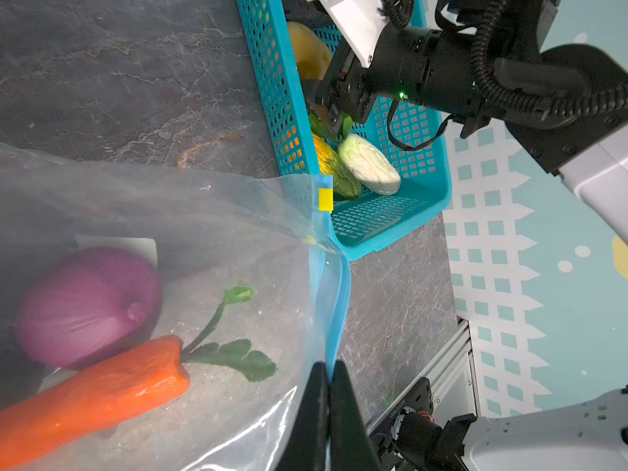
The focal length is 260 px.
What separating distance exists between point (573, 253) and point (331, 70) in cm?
54.1

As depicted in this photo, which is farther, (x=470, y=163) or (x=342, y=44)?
(x=470, y=163)

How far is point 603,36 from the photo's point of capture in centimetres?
37.8

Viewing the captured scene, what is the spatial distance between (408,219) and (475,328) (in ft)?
1.583

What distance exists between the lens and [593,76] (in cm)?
14.7

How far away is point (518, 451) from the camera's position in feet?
0.924

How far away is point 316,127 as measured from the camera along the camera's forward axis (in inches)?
12.27

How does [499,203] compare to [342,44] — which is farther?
[499,203]

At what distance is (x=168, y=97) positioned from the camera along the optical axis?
0.842 ft

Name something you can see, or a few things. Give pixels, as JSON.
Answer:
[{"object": "glossy purple onion", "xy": [86, 305]}, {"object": "blue zipper", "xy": [337, 293]}]

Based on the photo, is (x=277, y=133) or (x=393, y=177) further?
(x=393, y=177)

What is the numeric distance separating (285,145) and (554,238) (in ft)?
1.753

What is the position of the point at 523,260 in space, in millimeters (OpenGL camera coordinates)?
(433, -48, -526)

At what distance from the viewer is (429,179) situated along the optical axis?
1.302ft

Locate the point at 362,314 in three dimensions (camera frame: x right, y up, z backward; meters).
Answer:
(0.078, -0.116, -0.415)

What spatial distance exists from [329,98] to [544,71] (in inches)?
6.28

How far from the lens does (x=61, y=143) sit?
212 mm

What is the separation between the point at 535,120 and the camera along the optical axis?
0.528 feet
